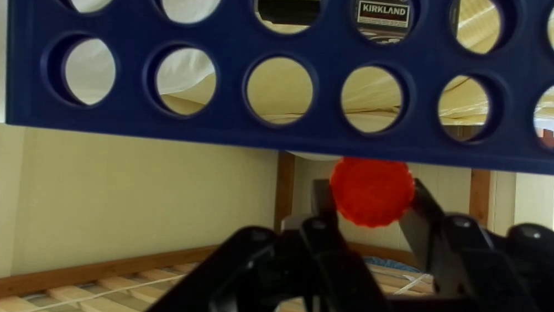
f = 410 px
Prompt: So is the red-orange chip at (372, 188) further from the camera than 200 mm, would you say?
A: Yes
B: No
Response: B

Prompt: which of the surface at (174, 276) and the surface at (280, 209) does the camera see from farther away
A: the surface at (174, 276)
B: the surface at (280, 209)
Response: B

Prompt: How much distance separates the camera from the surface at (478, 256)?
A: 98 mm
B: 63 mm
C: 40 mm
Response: A

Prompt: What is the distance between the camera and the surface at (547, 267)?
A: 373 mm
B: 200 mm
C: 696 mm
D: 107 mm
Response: D

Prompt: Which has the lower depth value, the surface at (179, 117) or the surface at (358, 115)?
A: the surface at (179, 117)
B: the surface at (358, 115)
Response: A

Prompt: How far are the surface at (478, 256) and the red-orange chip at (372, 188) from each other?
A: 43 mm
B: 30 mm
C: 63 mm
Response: C

